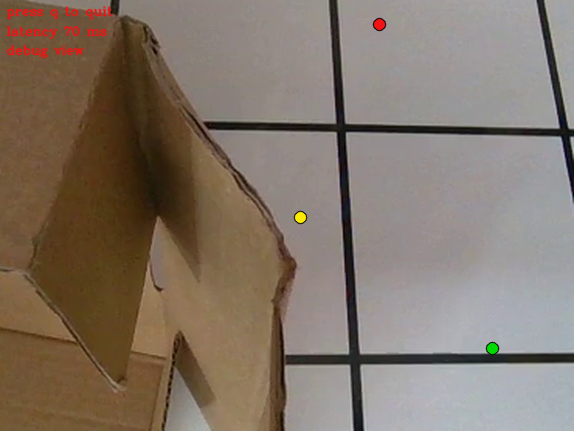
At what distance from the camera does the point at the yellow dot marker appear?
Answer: 0.252 m
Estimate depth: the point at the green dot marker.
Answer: 0.238 m
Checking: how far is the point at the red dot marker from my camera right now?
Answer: 0.293 m
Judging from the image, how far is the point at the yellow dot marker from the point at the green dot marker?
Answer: 0.091 m
